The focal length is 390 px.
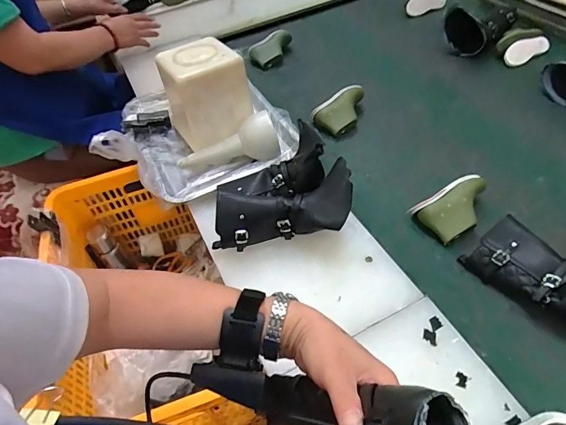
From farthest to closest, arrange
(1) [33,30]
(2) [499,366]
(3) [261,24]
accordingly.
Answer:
(3) [261,24] → (1) [33,30] → (2) [499,366]

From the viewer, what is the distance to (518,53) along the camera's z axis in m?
1.01

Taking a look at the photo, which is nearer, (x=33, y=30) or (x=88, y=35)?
(x=33, y=30)

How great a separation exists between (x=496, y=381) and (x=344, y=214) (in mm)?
286

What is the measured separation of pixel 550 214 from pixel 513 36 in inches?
23.39

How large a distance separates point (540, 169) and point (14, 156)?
1.15 m

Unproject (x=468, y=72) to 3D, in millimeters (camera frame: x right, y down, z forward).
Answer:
(474, -357, 1008)

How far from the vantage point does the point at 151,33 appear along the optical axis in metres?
1.10

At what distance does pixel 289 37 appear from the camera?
3.755 ft

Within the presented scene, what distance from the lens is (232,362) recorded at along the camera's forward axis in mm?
352

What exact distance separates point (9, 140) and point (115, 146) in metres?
0.35

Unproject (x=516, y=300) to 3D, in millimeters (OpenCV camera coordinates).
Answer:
(348, 130, 586)

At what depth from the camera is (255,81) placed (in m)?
1.09

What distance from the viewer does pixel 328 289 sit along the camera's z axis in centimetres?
58.9

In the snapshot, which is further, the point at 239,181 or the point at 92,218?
the point at 92,218

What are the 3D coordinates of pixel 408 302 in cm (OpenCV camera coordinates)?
(17.9, 12.9, 56.3)

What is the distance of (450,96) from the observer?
0.93m

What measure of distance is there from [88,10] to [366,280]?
1.15 metres

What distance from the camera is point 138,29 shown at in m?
1.07

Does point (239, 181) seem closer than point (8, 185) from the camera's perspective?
Yes

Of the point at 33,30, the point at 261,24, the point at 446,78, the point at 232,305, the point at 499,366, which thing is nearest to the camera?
the point at 232,305

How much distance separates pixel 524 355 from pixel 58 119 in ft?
3.41

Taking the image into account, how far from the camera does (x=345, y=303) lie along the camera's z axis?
569 mm
